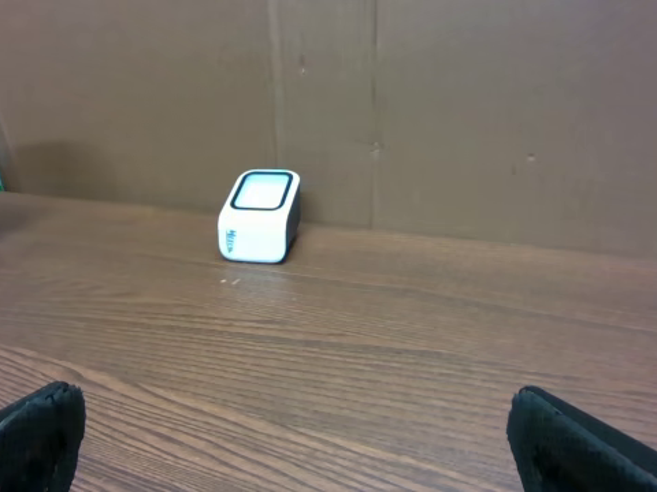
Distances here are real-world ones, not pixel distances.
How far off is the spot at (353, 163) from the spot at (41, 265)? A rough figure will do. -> Roughly 450 millimeters in a straight line.
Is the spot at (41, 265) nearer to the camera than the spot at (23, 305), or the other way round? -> Pretty sure it's the spot at (23, 305).
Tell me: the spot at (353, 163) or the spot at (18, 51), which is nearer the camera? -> The spot at (353, 163) is in front.
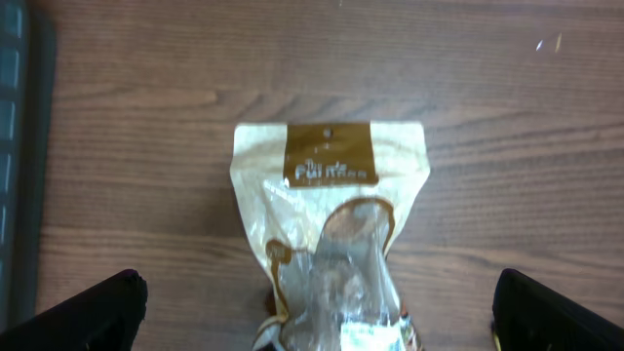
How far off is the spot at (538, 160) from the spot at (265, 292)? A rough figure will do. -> Roughly 254 millimeters in a straight line.
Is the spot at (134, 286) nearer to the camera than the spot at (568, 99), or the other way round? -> Pretty sure it's the spot at (134, 286).
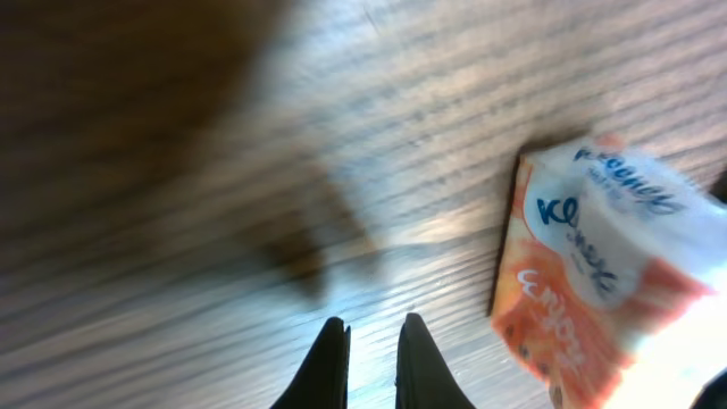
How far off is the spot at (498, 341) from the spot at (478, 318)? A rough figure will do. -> Roughly 26 millimeters in a straight line.
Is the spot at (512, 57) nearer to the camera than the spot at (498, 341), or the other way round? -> Pretty sure it's the spot at (512, 57).
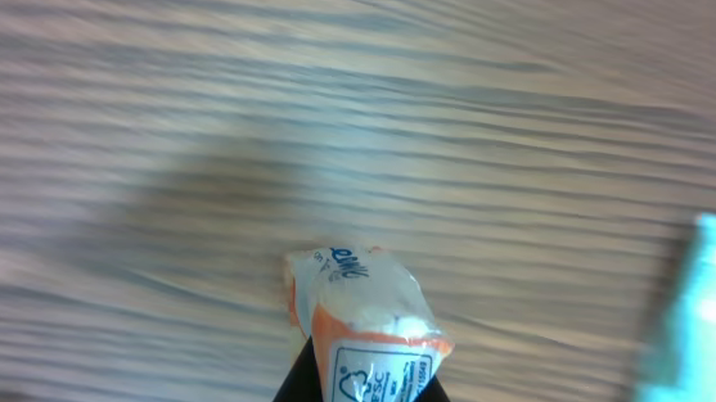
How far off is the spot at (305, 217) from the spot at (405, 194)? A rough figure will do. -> Roughly 42 millimeters in a straight line.
